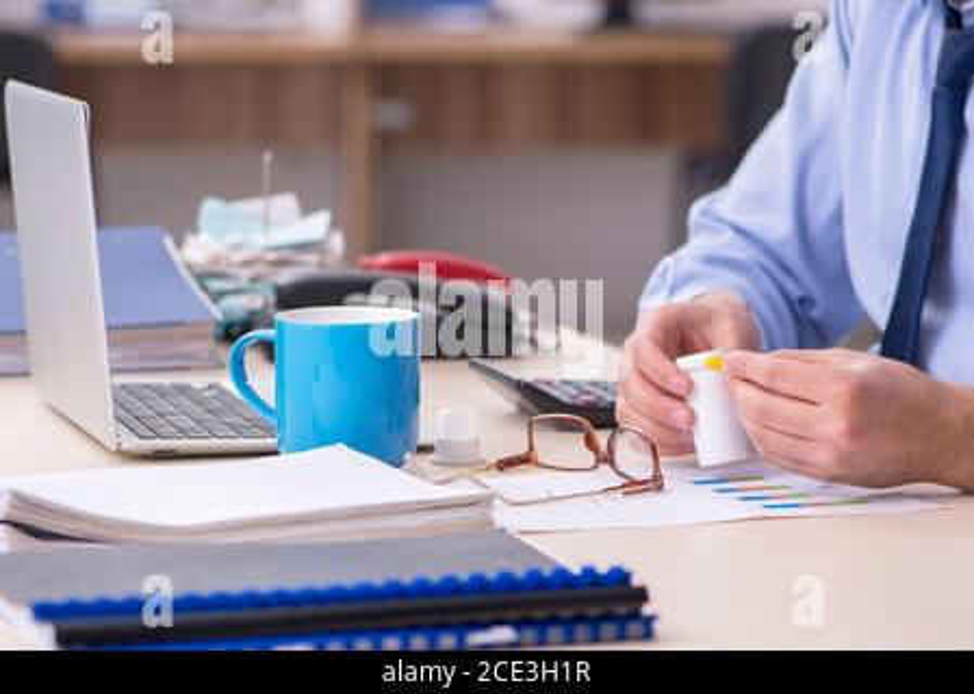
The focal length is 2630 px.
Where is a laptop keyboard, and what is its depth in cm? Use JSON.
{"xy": [187, 413], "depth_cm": 175.1}
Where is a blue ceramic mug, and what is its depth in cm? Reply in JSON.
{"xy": [341, 378], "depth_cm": 156.4}
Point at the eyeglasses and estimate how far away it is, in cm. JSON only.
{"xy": [586, 454], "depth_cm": 166.9}
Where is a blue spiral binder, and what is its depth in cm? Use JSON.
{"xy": [345, 593], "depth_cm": 126.7}
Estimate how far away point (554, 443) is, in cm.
171.3
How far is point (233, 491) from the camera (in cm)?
145.9
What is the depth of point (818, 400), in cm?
154.9
